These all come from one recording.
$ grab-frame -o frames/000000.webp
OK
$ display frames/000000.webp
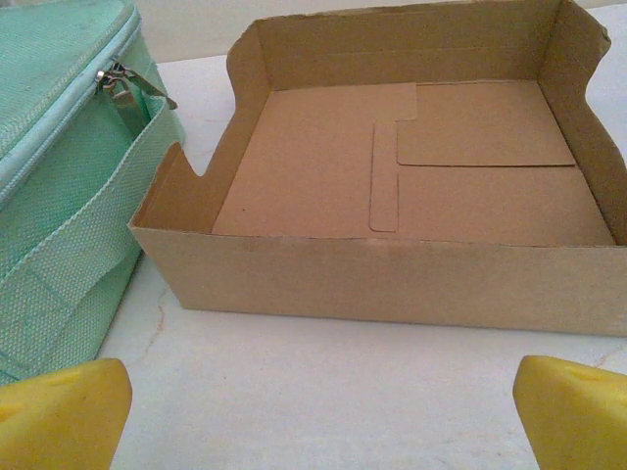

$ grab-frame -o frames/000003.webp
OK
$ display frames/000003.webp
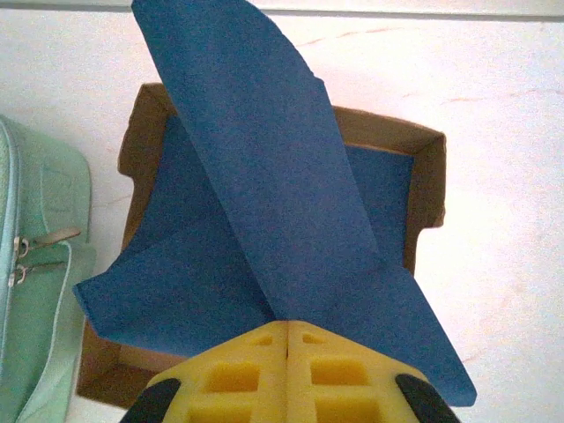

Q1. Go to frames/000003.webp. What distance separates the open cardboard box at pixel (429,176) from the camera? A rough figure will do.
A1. 0.25 m.

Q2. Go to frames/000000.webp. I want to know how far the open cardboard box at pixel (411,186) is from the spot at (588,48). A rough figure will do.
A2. 0.13 m.

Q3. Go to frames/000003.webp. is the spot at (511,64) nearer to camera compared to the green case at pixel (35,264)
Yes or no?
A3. No.

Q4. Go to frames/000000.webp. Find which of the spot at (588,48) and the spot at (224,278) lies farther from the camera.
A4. The spot at (588,48).

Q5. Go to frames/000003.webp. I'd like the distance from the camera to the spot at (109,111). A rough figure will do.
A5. 0.29 m.

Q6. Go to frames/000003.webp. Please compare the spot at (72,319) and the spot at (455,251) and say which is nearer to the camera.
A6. The spot at (72,319).

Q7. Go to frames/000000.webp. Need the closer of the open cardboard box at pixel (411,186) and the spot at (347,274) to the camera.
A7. The spot at (347,274).

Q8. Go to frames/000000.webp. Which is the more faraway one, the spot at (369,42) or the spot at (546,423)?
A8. The spot at (369,42).

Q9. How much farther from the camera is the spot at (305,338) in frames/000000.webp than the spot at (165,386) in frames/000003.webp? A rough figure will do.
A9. 0.11 m.

